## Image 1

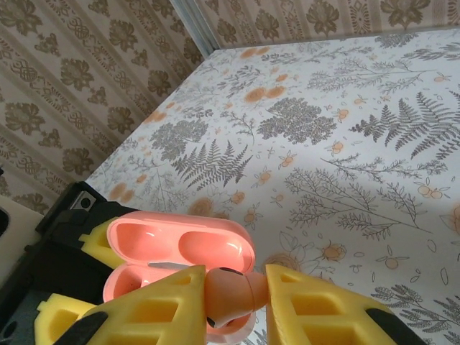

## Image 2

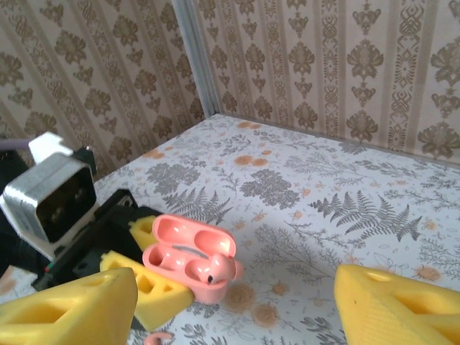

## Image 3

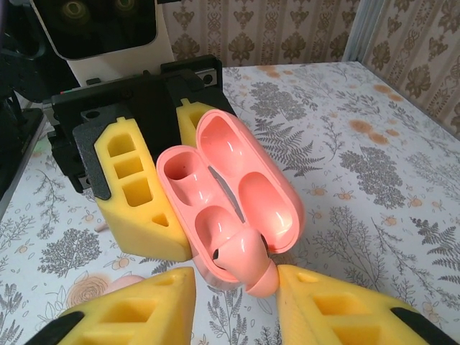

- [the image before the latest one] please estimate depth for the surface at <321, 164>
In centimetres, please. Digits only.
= 55
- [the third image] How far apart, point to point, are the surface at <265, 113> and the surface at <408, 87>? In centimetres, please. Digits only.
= 37
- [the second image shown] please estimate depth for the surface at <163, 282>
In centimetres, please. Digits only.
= 18
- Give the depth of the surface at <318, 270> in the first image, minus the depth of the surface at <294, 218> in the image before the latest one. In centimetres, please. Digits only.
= -19
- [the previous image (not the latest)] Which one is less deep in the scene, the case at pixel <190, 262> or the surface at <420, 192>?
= case at pixel <190, 262>
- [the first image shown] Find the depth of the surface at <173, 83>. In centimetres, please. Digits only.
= 77
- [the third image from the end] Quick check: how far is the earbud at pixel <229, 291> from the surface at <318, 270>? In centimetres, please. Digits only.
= 20
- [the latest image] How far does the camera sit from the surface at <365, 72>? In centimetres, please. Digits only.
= 68
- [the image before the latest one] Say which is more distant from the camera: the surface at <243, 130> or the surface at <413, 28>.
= surface at <243, 130>
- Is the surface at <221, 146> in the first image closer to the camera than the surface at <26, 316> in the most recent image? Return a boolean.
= False
